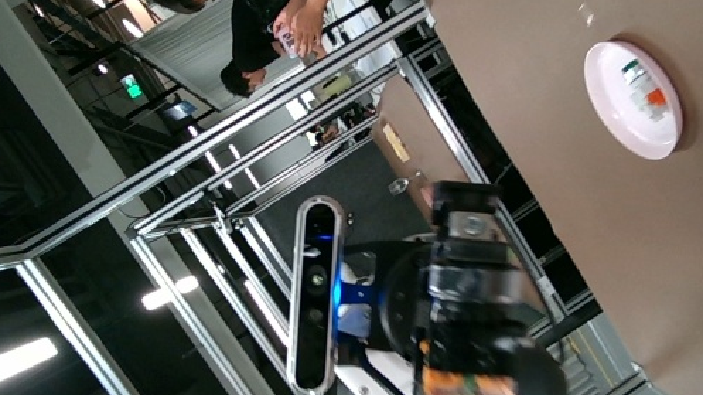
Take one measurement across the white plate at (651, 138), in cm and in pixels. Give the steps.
Actual span ~ 17.4 cm
Opposite edges: (606, 42), (663, 157)
Apparent span = sqrt((663 - 606)**2 + (157 - 42)**2) = 128 px
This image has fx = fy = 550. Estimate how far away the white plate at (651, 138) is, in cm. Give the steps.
Distance from the camera = focal length * actual span / apparent span = 550 * 17.4 / 128 = 74.8 cm
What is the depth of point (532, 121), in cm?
114.9
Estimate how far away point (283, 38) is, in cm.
196.3
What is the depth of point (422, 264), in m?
0.307
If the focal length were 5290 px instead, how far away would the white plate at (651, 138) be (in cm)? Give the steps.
Distance from the camera = focal length * actual span / apparent span = 5290 * 17.4 / 128 = 719.1 cm
